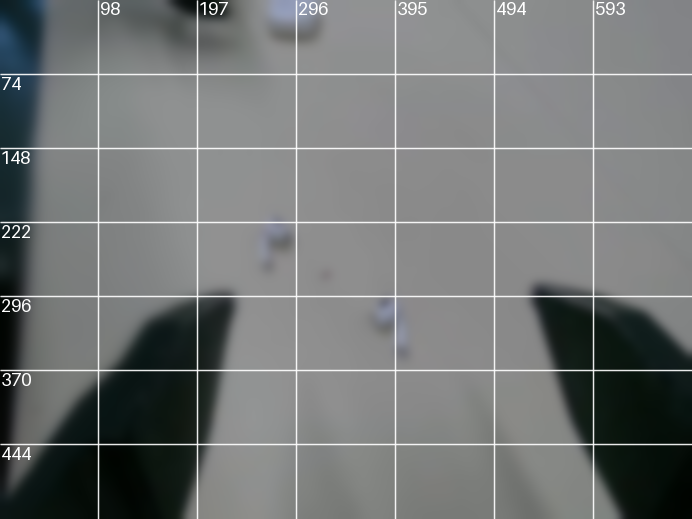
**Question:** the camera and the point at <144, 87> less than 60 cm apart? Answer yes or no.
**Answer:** Yes

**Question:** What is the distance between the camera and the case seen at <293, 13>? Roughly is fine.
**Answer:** About 35 cm from the camera.

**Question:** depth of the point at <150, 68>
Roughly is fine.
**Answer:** I'd estimate 33 cm.

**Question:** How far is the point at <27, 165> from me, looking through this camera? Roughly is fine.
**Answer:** It's about 28 cm away.

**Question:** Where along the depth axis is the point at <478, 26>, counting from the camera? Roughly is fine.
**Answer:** 40 cm from the camera.

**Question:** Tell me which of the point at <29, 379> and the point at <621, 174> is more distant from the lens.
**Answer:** That would be the point at <621, 174>.

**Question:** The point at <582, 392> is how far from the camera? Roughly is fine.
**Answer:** 8 cm.

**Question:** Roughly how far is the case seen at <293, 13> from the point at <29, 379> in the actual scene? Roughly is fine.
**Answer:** 31 cm

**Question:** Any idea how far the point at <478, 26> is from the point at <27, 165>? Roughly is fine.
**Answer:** Straight line: 38 cm.

